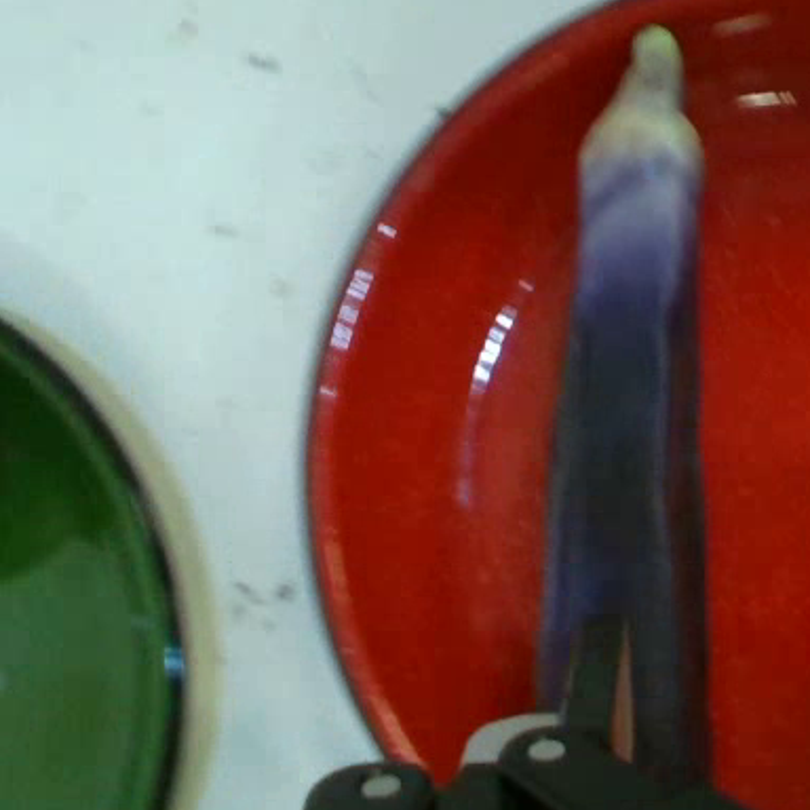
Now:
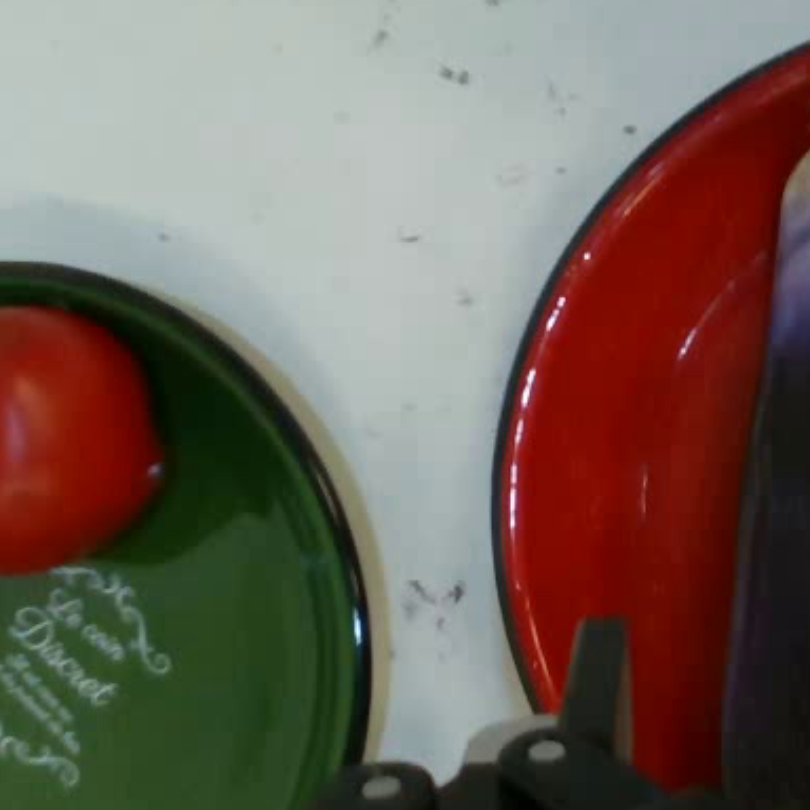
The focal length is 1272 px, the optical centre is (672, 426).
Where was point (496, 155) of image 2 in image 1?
[307, 140]
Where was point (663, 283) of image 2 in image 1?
[475, 261]
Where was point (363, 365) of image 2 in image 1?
[177, 361]
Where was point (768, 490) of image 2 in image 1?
[574, 460]
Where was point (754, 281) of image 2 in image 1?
[570, 257]
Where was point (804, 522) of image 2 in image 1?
[611, 491]
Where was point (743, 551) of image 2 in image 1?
[552, 525]
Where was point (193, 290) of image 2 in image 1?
[2, 292]
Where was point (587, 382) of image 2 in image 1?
[399, 364]
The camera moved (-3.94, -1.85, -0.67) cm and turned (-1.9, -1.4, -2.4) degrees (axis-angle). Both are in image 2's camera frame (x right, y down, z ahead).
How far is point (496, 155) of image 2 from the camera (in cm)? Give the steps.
In image 1: (307, 140)
Lens distortion: small
Without the rotation = (307, 140) rotated by (1.9, 1.4, 2.4) degrees = (351, 83)
Shift in x = 351 - 496 = -145 px
Pixels from centre = 351 - 672 = -321 px
Depth = (focal length · move right - pixels from centre · move ahead) / shift = (1272 · (-3.94) - (-321) · (-0.67)) / (-145) = (-5011.68 - 215.07) / (-145) = -5226.75 / (-145) = 36.0 cm
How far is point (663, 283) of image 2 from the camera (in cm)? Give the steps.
In image 1: (475, 261)
Lens distortion: small
Without the rotation = (475, 261) rotated by (1.9, 1.4, 2.4) degrees = (514, 211)
Shift in x = 514 - 663 = -149 px
Pixels from centre = 514 - 672 = -158 px
Depth = (focal length · move right - pixels from centre · move ahead) / shift = (1272 · (-3.94) - (-158) · (-0.67)) / (-149) = (-5011.68 - 105.86) / (-149) = -5117.54 / (-149) = 34.3 cm
